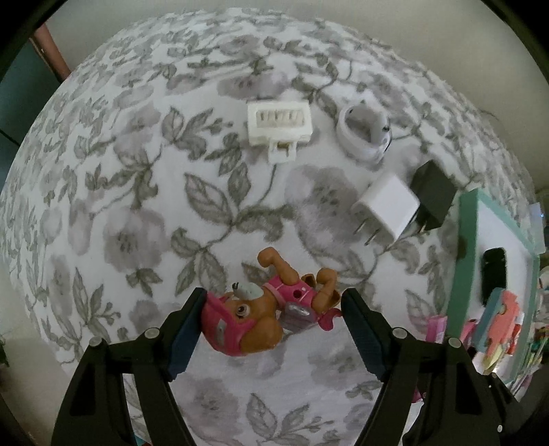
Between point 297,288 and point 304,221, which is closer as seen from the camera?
point 297,288

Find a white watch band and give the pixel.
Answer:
(363, 134)

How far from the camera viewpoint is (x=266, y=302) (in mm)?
102

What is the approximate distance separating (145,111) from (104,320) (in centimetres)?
22.1

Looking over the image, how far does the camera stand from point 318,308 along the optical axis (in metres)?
0.107

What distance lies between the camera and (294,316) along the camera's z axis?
4.11 inches

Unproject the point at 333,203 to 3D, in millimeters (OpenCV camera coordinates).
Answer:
(47, -26, 163)

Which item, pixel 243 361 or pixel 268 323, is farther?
pixel 243 361

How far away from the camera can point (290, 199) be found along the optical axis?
162 millimetres

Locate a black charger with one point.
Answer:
(432, 193)

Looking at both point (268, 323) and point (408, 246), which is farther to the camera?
point (408, 246)

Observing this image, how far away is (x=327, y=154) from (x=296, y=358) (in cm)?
16.9

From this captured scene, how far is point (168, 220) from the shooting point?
0.507 feet

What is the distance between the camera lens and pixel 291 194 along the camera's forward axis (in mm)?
163

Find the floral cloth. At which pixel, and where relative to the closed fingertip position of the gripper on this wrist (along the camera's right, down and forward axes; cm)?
(137, 205), offset (-11.9, -6.1, 2.5)

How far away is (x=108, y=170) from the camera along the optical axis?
0.528 ft

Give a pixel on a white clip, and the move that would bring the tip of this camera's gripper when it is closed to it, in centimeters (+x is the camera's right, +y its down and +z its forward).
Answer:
(280, 125), offset (0.5, -12.1, 1.9)

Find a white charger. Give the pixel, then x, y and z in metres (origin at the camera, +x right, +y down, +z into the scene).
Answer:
(385, 209), at (0.081, -0.019, 0.137)

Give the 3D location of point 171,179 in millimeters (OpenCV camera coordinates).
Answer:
(-87, -48, 161)

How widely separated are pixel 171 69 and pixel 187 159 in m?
0.170

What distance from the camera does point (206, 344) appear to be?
0.454 ft

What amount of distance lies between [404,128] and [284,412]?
1.002 ft
